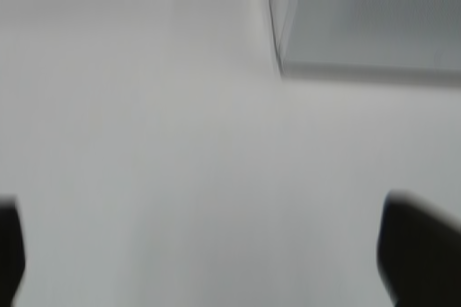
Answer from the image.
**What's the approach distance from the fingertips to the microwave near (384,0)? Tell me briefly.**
Approx. 37.1 cm.

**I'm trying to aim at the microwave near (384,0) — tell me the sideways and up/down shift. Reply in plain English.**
Needs 19.4 cm to the right and 1.9 cm up to point at the microwave near (384,0).

